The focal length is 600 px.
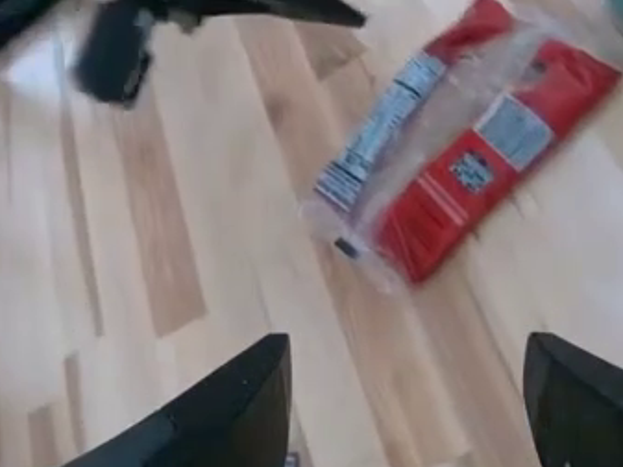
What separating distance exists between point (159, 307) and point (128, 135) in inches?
6.17

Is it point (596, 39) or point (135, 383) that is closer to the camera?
point (596, 39)

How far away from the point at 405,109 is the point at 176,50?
235 millimetres

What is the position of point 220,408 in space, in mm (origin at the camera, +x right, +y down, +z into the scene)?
(-11, 22, 75)

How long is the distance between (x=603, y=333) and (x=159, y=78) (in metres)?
0.390

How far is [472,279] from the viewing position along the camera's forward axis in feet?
1.065

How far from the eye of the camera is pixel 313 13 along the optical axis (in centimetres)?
26.6

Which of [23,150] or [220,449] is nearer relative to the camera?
[220,449]

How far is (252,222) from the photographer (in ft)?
1.353

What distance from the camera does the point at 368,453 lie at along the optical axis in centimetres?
32.0

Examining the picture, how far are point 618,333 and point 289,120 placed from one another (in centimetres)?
25.4

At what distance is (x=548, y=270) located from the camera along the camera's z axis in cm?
30.6

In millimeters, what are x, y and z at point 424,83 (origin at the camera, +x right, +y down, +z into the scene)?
(68, -90, 363)

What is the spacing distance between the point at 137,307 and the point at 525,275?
27.2 cm

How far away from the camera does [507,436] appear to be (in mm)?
286

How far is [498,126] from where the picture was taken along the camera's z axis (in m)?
0.330

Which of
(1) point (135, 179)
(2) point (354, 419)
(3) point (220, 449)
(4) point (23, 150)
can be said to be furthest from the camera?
(4) point (23, 150)

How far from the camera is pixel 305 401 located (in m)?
0.349

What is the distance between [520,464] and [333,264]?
0.155m

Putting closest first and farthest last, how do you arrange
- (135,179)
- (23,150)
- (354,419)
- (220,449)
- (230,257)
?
(220,449), (354,419), (230,257), (135,179), (23,150)

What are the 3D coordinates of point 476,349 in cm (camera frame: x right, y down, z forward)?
(8.7, 6.1, 31.0)

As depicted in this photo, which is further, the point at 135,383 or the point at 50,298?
the point at 50,298

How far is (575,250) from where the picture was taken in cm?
30.2
